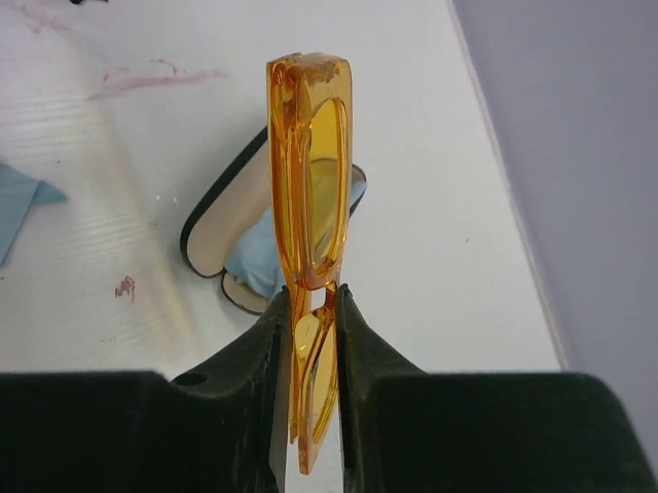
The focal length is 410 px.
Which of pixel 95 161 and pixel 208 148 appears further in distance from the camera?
pixel 208 148

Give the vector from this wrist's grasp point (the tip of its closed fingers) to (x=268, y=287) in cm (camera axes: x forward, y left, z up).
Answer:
(15.7, 4.2, -0.9)

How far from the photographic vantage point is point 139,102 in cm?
30.3

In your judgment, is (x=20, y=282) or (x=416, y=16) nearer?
(x=20, y=282)

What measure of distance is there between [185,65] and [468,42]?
395 mm

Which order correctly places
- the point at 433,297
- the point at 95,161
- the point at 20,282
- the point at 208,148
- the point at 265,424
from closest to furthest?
the point at 265,424 < the point at 20,282 < the point at 95,161 < the point at 208,148 < the point at 433,297

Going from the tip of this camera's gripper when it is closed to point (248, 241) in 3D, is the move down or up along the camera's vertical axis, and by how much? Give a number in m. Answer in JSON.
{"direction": "up", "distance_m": 0.025}

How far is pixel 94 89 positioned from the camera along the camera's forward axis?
28.8 centimetres

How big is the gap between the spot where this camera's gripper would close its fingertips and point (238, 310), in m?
0.189

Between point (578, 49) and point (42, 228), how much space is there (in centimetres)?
54.2

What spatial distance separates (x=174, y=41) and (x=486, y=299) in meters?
0.425

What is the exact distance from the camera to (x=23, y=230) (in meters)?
0.255

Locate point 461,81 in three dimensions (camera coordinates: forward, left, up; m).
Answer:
(0.522, -0.168, 0.218)

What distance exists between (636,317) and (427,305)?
10.75 inches

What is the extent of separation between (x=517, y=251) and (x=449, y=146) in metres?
0.172

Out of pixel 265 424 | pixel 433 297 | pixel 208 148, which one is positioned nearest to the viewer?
pixel 265 424

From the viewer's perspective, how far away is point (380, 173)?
16.69 inches

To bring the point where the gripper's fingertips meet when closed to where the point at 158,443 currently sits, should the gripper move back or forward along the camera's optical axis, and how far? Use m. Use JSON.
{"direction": "back", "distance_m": 0.112}

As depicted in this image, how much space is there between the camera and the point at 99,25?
0.970ft

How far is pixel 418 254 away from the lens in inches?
17.24

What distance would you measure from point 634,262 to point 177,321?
1.642 ft

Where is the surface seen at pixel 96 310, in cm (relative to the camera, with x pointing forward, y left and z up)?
(27.0, 15.9, -4.2)

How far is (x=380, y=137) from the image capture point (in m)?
0.431

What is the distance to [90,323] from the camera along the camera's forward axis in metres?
0.268

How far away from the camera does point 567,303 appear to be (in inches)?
21.68

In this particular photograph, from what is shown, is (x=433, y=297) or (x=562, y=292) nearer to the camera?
(x=433, y=297)

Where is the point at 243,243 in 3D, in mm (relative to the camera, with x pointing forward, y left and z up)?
(314, 69, 4)
